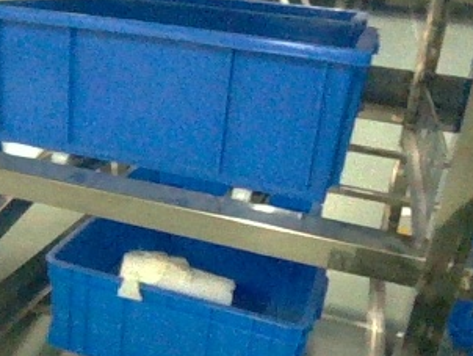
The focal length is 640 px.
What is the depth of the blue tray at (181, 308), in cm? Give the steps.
Real size ~ 40.6 cm
Edge pixels: (49, 269), (305, 345)
Apparent size = sqrt((305 - 49)**2 + (345 - 269)**2) = 267 px
Distance = focal length * real size / apparent size = 640 * 40.6 / 267 = 97.3 cm
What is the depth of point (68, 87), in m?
0.744
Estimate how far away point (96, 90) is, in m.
0.734
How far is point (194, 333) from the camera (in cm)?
95.0
